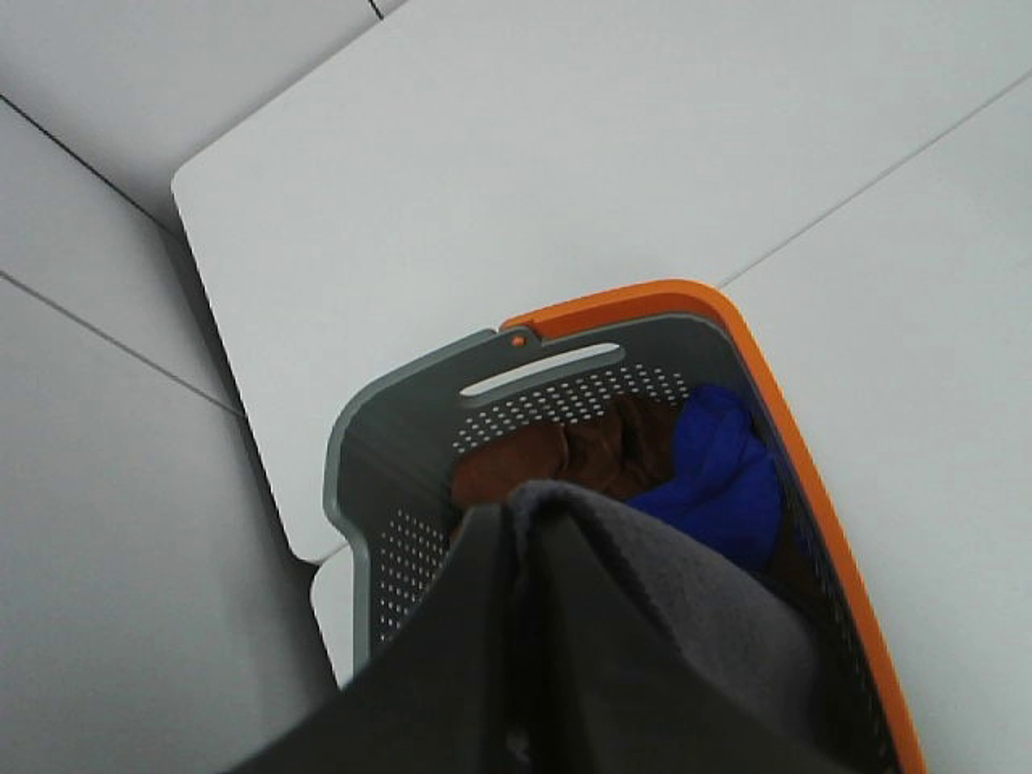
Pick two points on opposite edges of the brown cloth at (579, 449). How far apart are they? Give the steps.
Physical span ~ 14.6 cm
Edges: (464, 455), (669, 445)
Span in the image = sqrt((669 - 464)**2 + (455 - 445)**2) = 205 px
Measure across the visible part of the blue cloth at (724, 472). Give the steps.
Physical span ~ 7.8 cm
Edges: (672, 444), (781, 504)
Span in the image = sqrt((781 - 672)**2 + (504 - 444)**2) = 124 px
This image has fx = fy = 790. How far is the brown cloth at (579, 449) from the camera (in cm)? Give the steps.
Depth = focal length * physical span / span in the image = 790 * 14.6 / 205 = 56.3 cm
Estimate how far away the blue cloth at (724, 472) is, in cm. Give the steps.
Depth = focal length * physical span / span in the image = 790 * 7.8 / 124 = 49.7 cm
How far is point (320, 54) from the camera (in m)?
1.015
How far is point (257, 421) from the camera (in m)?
0.779
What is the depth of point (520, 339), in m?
0.490
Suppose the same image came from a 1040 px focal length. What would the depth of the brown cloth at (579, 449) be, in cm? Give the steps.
Depth = focal length * physical span / span in the image = 1040 * 14.6 / 205 = 74.1 cm
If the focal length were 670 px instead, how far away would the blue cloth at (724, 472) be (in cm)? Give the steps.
Depth = focal length * physical span / span in the image = 670 * 7.8 / 124 = 42.1 cm
